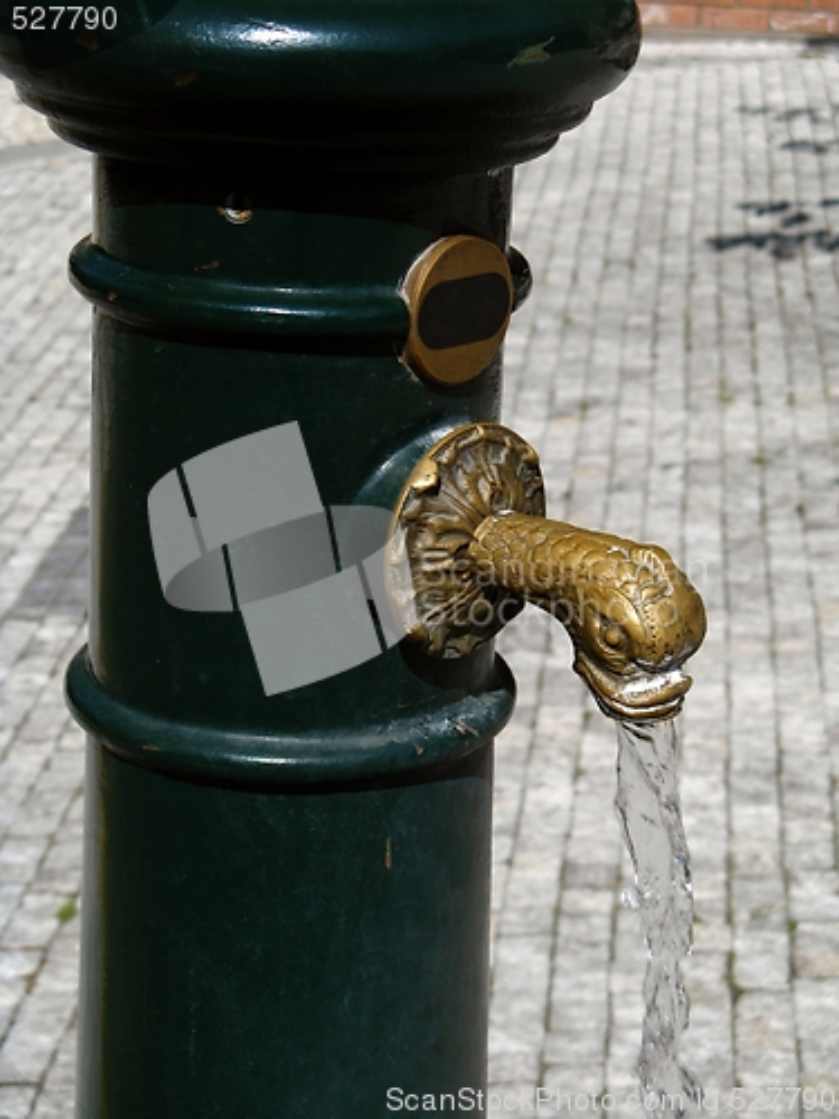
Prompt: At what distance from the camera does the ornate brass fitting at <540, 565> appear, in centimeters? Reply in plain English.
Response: Measured from the camera, the ornate brass fitting at <540, 565> is 111.9 cm away.

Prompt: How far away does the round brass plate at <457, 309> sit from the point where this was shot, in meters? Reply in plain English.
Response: The camera is separated from the round brass plate at <457, 309> by 1.111 m.

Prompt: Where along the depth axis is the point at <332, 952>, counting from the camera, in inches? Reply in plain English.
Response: Looking through the camera, the point at <332, 952> is about 45.3 in away.

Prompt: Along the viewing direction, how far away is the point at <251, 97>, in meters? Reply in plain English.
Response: Along the camera's viewing axis, the point at <251, 97> is 1.026 m out.

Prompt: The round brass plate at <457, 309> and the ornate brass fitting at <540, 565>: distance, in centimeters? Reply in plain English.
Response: The vector from the round brass plate at <457, 309> to the ornate brass fitting at <540, 565> has a length of 11.7 cm.

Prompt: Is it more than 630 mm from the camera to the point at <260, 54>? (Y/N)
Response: Y.

